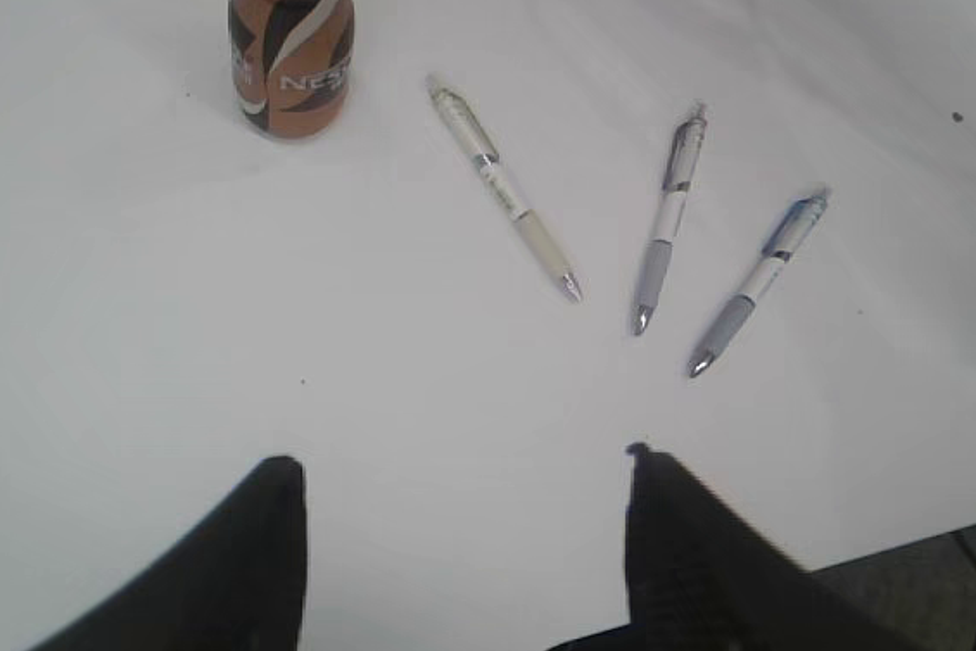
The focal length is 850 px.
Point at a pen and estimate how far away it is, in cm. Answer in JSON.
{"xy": [455, 111], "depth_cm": 46.7}
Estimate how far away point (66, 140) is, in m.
0.427
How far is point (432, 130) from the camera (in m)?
0.468
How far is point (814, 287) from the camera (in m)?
0.489
